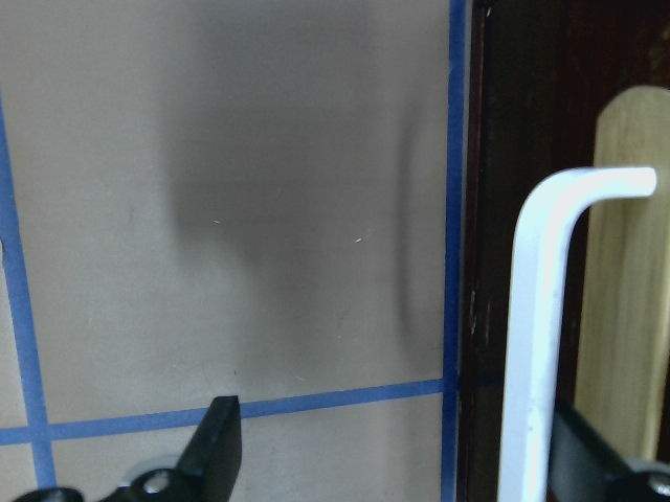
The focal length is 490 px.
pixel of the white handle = [534, 346]
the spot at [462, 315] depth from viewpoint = 12 inches
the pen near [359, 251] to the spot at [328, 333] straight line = not visible
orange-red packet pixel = not in view
